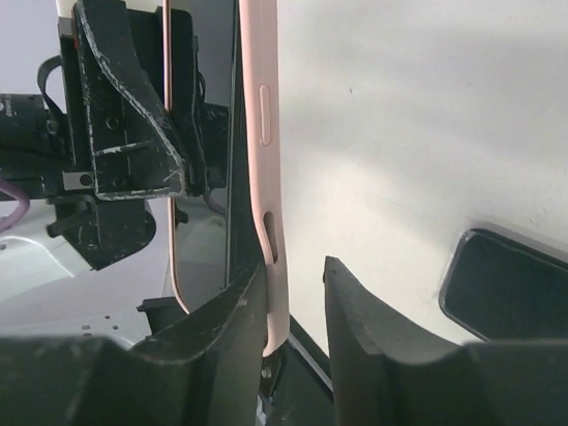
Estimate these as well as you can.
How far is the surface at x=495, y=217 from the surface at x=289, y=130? Roughly 28.7 cm
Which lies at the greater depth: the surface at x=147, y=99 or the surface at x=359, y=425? The surface at x=147, y=99
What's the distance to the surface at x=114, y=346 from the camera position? Roughly 3.6 cm
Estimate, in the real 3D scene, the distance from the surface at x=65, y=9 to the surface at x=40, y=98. Roughly 7.8 cm
